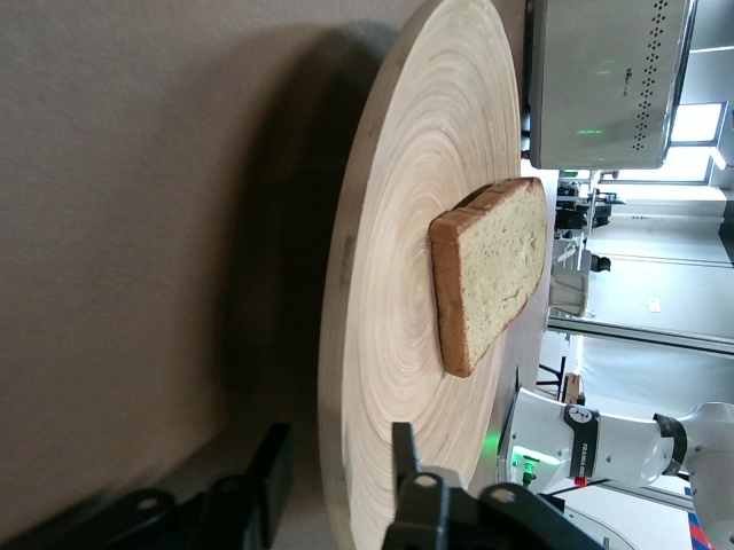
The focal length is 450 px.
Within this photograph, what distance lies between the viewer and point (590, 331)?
1.382 meters

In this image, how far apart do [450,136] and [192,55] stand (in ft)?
0.553

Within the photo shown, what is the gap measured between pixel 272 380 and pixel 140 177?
89 millimetres

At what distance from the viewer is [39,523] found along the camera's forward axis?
99 mm

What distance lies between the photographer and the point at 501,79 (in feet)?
0.950

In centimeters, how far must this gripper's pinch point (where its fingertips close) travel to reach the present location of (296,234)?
8.3

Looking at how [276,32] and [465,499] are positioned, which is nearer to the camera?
[465,499]

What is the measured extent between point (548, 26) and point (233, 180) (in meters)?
0.552

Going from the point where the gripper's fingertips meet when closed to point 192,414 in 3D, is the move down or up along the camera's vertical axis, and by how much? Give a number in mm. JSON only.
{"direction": "up", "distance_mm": 21}

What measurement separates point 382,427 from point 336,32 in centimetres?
18.3

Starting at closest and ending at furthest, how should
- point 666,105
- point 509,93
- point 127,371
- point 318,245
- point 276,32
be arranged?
point 127,371
point 276,32
point 318,245
point 509,93
point 666,105

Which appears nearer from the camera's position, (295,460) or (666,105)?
(295,460)

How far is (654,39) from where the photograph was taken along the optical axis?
1.666ft

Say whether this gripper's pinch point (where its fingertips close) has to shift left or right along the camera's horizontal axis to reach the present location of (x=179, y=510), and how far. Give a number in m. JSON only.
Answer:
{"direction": "left", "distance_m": 0.039}

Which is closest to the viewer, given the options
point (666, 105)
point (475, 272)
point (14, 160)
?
point (14, 160)

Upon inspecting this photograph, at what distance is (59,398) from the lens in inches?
3.96

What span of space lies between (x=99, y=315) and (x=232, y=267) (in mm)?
45

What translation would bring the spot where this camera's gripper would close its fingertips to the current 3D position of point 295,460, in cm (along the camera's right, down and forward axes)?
(-2.2, 1.4, 2.4)

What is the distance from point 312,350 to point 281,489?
0.062 m

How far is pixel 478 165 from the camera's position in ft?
1.023

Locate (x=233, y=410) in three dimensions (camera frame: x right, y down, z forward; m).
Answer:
(-0.047, 0.045, 0.152)

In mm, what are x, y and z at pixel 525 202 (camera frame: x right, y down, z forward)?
(122, -61, 347)

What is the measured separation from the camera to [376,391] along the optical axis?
0.708 feet

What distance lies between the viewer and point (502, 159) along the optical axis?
34.5cm

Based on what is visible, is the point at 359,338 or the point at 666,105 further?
the point at 666,105

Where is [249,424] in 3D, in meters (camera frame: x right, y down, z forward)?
(-0.044, 0.052, 0.160)

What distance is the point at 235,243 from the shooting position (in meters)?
0.144
